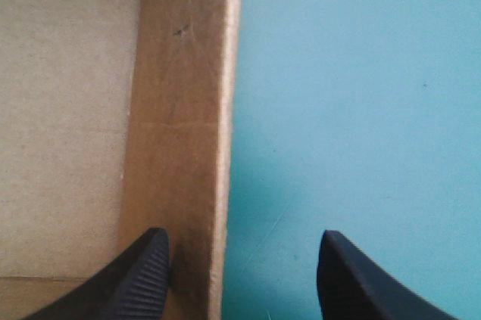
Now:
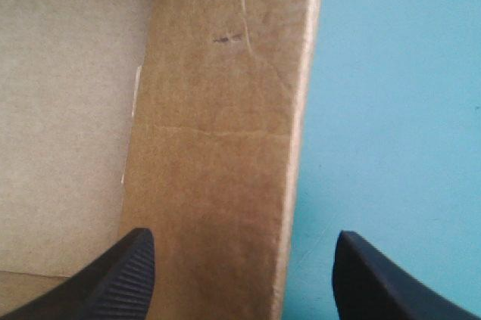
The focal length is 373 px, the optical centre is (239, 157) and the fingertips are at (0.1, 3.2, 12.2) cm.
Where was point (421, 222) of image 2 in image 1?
[374, 200]
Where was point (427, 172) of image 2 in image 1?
[378, 150]
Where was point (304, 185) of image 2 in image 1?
[260, 171]
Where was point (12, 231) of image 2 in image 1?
out of view
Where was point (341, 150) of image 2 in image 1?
[294, 133]
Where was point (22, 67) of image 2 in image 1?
out of view
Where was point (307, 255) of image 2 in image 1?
[266, 238]
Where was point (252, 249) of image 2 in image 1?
[195, 235]
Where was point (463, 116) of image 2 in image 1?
[411, 93]
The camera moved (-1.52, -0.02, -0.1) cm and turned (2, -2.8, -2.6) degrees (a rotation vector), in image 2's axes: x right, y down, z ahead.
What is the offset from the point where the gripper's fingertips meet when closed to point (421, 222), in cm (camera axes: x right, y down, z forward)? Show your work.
In image 1: (374, 200)
Lens distortion: small
Corrected for the turn = (374, 200) rotated by (-2, 2.8, 2.6) degrees = (393, 221)
Shift in x = 393 - 421 = -28 px
Pixels from centre = 393 - 239 = 154 px
Depth = (focal length * move right - pixels from centre * move ahead) / shift = (373 * (-1.52) - 154 * (-0.1)) / (-28) = (-566.96 - (-15.4)) / (-28) = -551.56 / (-28) = 19.7 cm
Right of the camera = (x - centre x) * depth / focal length = (421 - 239) * 19.7 / 373 = 9.6 cm
Down from the camera = (y - centre y) * depth / focal length = (222 - 157) * 19.7 / 373 = 3.4 cm
Offset = (right, down, depth) - fingertips = (9.6, 3.4, 19.7) - (0.1, 3.2, 12.2) = (9.5, 0.2, 7.5) cm
Would the fingertips close on that exact spot? no
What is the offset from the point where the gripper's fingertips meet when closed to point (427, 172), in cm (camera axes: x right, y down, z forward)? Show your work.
In image 1: (378, 150)
Lens distortion: small
Corrected for the turn = (378, 150) rotated by (-2, 2.8, 2.6) degrees = (399, 170)
Shift in x = 399 - 427 = -28 px
Pixels from centre = 399 - 239 = 160 px
Depth = (focal length * move right - pixels from centre * move ahead) / shift = (373 * (-1.52) - 160 * (-0.1)) / (-28) = (-566.96 - (-16)) / (-28) = -550.96 / (-28) = 19.7 cm
Right of the camera ≈ 9.8 cm
Down from the camera ≈ 0.7 cm
Offset = (right, down, depth) - fingertips = (9.8, 0.7, 19.7) - (0.1, 3.2, 12.2) = (9.7, -2.5, 7.5) cm
Would the fingertips close on that exact spot? no
